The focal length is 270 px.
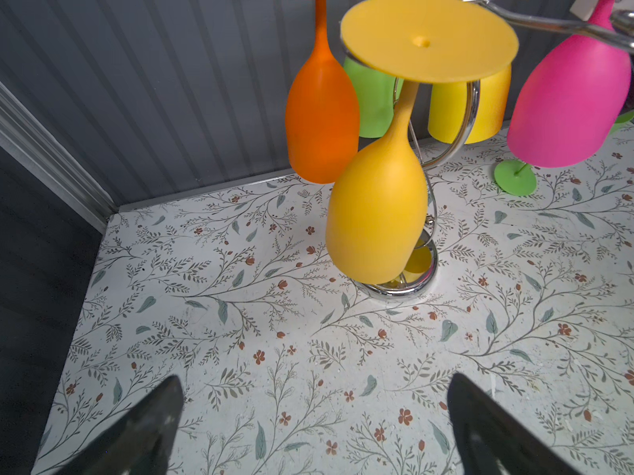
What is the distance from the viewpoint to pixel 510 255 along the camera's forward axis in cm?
42.5

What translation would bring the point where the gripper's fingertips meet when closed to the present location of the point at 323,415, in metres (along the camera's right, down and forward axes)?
(0.010, 0.153, 0.233)

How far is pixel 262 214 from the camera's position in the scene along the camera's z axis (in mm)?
513

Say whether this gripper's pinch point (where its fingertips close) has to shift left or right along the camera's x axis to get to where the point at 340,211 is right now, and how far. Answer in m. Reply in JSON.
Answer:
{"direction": "right", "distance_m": 0.019}

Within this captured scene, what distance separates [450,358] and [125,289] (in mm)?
510

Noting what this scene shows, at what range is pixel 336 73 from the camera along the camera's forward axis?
22.5 cm

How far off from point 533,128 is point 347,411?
357mm

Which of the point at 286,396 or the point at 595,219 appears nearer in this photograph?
the point at 286,396

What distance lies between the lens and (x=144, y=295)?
43.6 cm

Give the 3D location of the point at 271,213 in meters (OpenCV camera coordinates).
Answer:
(-0.088, -0.044, 0.513)

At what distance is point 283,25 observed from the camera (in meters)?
0.41

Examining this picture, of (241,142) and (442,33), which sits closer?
(442,33)

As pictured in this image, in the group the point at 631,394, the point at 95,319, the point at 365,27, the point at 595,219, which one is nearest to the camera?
the point at 365,27

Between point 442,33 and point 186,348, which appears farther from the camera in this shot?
point 186,348

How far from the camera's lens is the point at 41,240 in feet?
1.43

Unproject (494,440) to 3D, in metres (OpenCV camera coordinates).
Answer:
(0.047, 0.050, 0.071)

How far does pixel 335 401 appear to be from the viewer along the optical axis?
33.5 cm

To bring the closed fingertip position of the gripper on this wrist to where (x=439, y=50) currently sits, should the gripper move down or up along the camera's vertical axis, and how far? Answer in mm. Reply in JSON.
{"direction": "up", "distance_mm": 126}

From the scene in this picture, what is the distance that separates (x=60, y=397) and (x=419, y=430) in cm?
47.3

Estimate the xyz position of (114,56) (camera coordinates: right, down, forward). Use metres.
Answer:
(-0.300, -0.251, 0.391)

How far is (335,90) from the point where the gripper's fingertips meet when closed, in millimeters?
216

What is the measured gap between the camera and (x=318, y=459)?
30.5cm

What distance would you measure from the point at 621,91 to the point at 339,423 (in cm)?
41.1

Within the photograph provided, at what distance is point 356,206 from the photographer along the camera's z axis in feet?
0.61

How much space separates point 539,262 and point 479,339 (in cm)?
16.4

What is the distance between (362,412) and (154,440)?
0.999ft

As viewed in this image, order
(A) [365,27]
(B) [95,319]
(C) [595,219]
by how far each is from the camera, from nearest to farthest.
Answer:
(A) [365,27] < (B) [95,319] < (C) [595,219]
